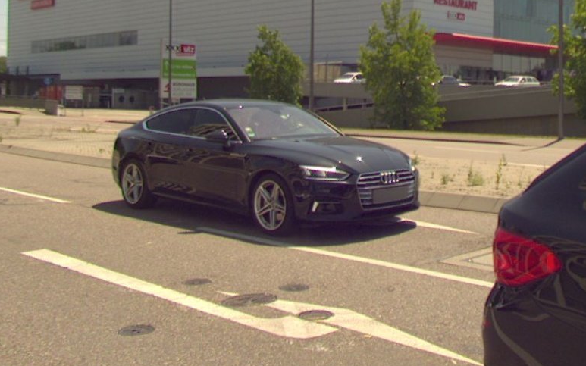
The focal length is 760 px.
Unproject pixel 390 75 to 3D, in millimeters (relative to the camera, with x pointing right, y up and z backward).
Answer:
(5420, 5766, -41343)

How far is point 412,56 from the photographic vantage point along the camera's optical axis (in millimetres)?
40893

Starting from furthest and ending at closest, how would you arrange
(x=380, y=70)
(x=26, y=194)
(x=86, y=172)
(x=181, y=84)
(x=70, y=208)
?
(x=181, y=84)
(x=380, y=70)
(x=86, y=172)
(x=26, y=194)
(x=70, y=208)

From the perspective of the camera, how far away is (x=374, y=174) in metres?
7.67

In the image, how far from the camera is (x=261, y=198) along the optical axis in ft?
26.5

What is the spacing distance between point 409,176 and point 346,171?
915 millimetres

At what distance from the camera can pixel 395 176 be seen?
7.91m

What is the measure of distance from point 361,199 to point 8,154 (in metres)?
15.1

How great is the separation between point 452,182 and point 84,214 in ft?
16.7

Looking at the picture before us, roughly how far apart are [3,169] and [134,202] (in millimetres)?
7569

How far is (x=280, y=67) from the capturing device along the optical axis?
50.2m

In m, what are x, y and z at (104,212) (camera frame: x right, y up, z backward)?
(-2.31, -0.33, -9.85)

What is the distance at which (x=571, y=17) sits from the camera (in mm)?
33039

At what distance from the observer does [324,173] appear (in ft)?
24.9

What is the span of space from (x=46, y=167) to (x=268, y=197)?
1018 cm

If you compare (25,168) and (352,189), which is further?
(25,168)

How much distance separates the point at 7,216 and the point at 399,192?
4960mm

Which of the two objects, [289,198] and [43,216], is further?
[43,216]

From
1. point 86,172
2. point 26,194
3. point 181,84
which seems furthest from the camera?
point 181,84

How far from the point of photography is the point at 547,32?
1358 inches

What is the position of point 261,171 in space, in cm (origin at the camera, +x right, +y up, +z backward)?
(-31, 12, -806)

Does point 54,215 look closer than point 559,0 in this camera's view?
Yes

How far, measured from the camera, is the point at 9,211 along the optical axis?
10.3m
